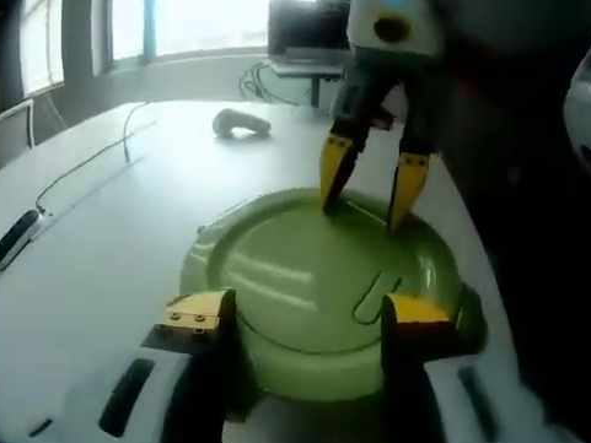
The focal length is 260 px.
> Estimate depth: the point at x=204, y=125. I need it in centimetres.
58.9
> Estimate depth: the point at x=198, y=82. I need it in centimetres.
124.8
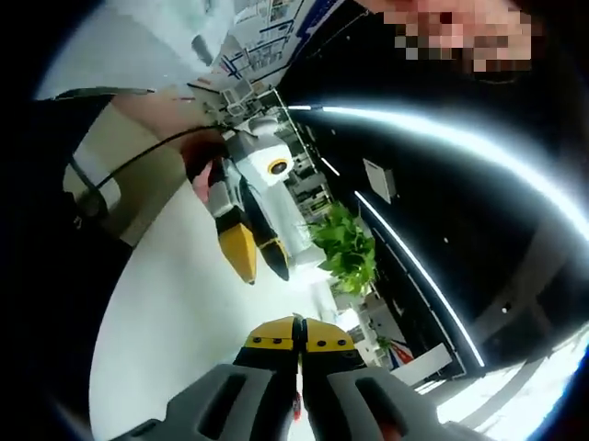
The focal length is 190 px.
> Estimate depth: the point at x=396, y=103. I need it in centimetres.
212.8
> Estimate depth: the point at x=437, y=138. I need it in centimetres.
178.7
